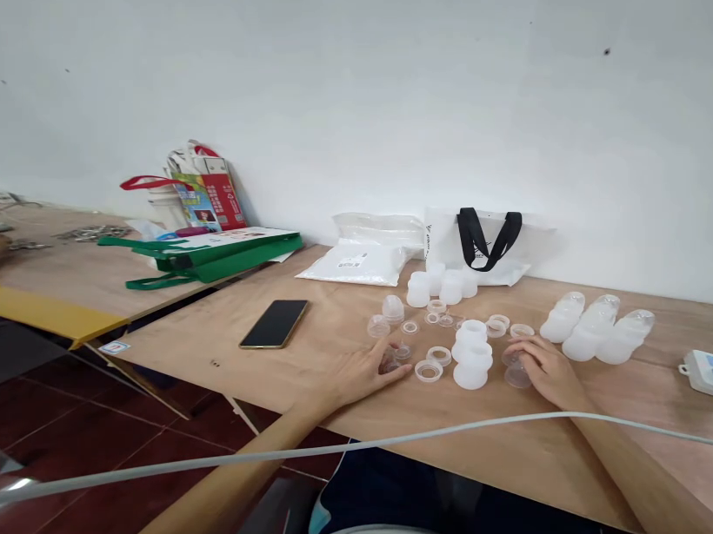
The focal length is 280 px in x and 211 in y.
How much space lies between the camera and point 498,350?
47.5 cm

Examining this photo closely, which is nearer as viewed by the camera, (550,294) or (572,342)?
(572,342)

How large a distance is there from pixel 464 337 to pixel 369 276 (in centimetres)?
33.8

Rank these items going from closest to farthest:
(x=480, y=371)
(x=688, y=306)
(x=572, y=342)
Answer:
(x=480, y=371) < (x=572, y=342) < (x=688, y=306)

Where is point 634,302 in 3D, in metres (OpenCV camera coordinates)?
(0.653, 0.111, 0.528)

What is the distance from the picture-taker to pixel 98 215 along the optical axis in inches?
59.29

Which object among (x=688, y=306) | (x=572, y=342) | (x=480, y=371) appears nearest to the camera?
(x=480, y=371)

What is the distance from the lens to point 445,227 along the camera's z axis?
1.901 ft

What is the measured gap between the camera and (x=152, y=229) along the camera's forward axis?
3.151 ft

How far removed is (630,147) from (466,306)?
1.285m

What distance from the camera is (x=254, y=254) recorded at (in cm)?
84.9

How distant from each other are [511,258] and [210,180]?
35.03 inches

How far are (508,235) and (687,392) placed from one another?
1.453 feet

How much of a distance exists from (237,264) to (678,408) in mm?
963

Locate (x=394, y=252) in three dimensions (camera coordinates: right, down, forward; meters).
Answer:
(0.104, -0.050, 0.742)

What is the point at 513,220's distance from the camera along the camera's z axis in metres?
0.512

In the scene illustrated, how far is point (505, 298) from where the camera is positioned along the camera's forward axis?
1.992 ft

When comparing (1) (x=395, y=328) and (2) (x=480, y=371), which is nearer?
(2) (x=480, y=371)

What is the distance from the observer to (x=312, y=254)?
93.3cm

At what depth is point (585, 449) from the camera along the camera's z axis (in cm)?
27.5

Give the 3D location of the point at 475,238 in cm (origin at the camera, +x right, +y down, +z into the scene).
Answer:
(23.5, -7.5, 51.8)

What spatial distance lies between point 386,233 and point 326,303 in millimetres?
327
